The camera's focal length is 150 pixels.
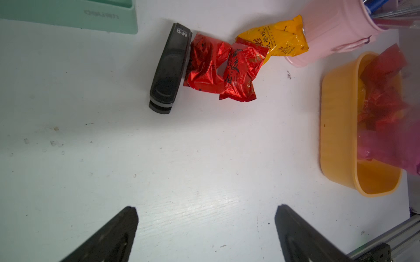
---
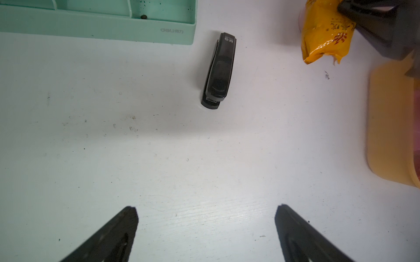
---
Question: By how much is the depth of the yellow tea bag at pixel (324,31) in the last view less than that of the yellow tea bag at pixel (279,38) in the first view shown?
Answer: 4 centimeters.

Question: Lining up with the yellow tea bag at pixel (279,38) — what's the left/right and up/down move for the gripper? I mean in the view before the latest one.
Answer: Right: 11 centimeters, up: 10 centimeters.

